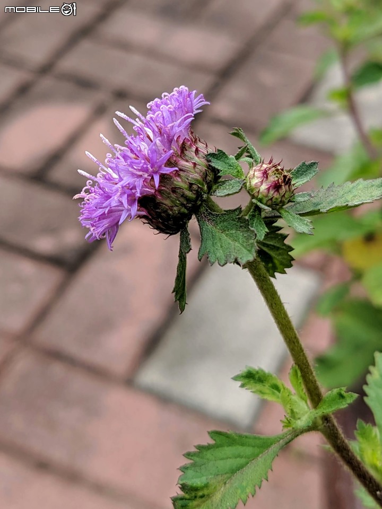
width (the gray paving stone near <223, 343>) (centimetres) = 10.7
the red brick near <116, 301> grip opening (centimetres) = 8.9
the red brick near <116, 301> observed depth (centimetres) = 93.8
